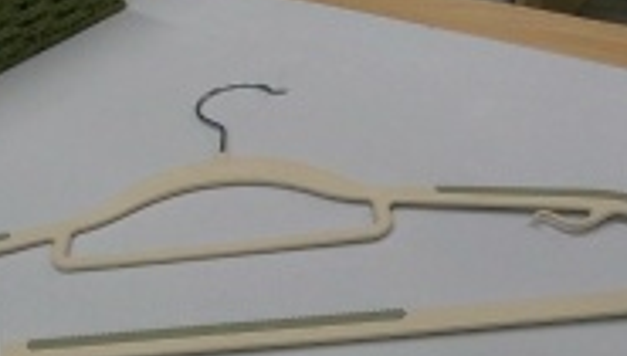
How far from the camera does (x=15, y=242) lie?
33.6 centimetres

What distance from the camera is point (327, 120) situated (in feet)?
1.327

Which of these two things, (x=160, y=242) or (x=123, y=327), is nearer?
(x=123, y=327)

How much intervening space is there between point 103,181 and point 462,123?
7.39 inches

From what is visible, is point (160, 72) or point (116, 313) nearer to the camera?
point (116, 313)

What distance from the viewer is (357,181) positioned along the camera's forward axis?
0.358m

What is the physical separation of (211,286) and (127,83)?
0.664ft

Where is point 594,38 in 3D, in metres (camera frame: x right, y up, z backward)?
(0.180, 0.088, -0.497)

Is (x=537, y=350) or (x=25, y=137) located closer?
(x=537, y=350)

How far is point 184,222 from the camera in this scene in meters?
0.342

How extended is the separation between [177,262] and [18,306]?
70mm

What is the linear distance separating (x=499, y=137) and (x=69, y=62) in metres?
0.286

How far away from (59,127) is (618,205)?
0.298m

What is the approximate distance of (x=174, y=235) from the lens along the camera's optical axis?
334 mm

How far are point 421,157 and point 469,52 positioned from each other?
114 millimetres

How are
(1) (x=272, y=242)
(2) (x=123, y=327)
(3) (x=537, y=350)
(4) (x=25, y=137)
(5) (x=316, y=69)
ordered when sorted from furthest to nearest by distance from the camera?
(5) (x=316, y=69)
(4) (x=25, y=137)
(1) (x=272, y=242)
(2) (x=123, y=327)
(3) (x=537, y=350)

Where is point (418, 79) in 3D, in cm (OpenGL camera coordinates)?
(5.9, 5.5, -43.3)

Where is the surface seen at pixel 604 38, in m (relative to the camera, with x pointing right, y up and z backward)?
(0.186, 0.088, -0.496)

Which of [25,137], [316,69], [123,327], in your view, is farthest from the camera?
[316,69]

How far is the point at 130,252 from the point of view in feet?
1.065

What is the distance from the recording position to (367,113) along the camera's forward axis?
1.336ft

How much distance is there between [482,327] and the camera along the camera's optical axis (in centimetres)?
27.5

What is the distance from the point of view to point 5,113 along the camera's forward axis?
44.2cm
